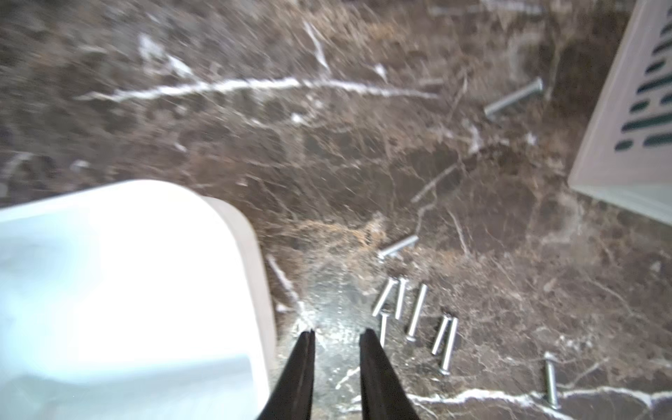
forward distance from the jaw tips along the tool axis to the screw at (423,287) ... 8 cm
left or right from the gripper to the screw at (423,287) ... right
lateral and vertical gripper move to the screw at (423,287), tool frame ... right 7 cm, down 5 cm
